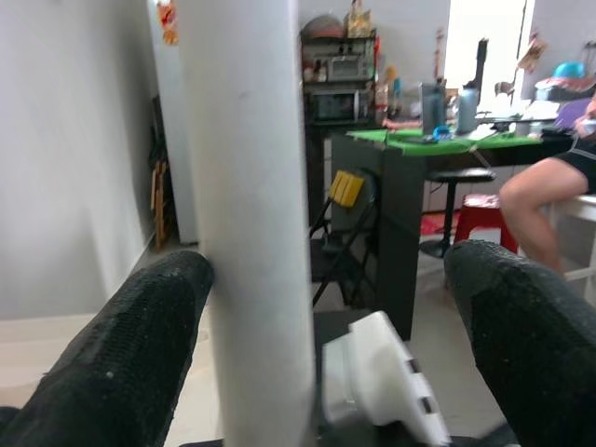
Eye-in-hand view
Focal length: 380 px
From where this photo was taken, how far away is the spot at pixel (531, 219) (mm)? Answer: Approximately 1012 mm
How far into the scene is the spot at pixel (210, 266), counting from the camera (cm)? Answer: Approximately 9.7 cm
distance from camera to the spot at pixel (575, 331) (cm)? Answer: Approximately 6.2 cm
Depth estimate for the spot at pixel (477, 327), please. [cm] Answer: Approximately 8.1 cm
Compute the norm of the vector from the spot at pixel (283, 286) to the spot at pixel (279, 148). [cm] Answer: Approximately 3.5 cm
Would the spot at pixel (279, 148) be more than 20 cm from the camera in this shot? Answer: No
